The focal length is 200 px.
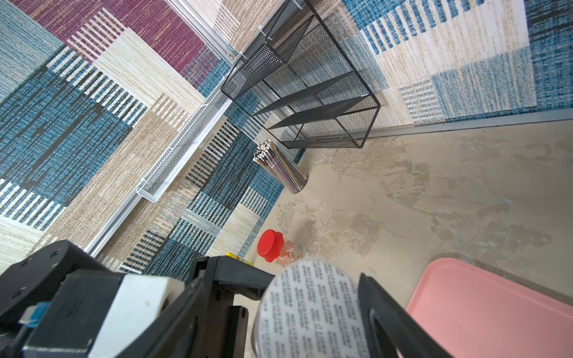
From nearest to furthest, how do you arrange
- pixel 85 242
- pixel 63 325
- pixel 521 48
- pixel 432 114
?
1. pixel 63 325
2. pixel 521 48
3. pixel 432 114
4. pixel 85 242

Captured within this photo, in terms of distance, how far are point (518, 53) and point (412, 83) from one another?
155mm

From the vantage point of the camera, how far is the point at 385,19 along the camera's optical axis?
37.4 cm

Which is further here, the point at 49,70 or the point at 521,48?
the point at 49,70

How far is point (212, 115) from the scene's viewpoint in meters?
0.655

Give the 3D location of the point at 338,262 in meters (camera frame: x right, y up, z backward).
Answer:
(0.123, -0.176, -0.445)

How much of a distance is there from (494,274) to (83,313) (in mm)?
413

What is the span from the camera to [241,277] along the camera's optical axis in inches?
6.51

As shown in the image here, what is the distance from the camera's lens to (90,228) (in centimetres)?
56.5

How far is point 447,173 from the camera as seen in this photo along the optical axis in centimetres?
38.6

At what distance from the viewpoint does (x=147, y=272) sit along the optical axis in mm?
646

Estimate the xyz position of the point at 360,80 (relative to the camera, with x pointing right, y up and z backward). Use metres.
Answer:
(0.178, 0.206, -0.462)

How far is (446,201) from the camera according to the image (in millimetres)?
361

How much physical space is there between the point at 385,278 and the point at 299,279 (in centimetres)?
34.3

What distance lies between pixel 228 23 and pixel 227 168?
1.385ft

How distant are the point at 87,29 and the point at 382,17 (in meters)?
0.717

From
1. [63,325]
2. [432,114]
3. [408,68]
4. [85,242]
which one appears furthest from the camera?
[85,242]

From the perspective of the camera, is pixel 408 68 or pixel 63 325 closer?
pixel 63 325

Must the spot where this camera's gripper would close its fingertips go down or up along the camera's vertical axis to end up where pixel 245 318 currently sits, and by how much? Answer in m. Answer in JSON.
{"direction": "down", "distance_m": 0.072}

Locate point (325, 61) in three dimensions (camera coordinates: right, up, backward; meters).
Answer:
(0.109, 0.280, -0.523)

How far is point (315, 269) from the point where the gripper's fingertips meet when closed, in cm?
1.8

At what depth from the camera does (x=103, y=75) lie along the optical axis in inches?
21.60

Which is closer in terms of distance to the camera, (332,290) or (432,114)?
(332,290)

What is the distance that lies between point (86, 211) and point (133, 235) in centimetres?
13.1

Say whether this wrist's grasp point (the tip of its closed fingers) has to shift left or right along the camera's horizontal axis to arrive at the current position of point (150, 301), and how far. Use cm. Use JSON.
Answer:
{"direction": "left", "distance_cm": 6.0}

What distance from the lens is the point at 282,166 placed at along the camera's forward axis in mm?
651

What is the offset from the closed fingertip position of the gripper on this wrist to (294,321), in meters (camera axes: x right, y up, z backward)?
(0.004, -0.006, 0.011)
